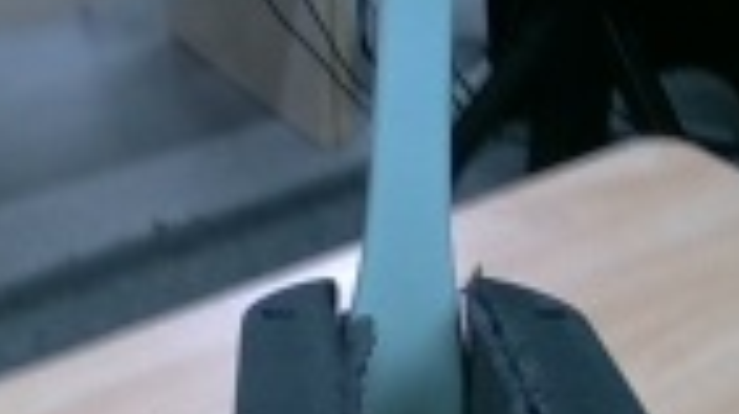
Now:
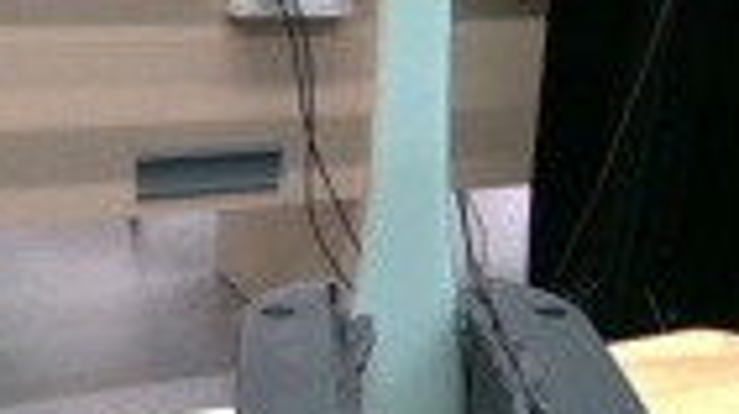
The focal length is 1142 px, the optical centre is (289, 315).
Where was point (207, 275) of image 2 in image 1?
[162, 40]
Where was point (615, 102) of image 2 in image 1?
out of view
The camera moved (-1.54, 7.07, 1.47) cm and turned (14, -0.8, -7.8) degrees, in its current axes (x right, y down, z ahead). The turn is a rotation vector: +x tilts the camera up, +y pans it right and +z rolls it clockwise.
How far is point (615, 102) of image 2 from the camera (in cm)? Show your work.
Same point in image 1: out of view, so can't triangulate
Depth by eye: about 149.2 cm
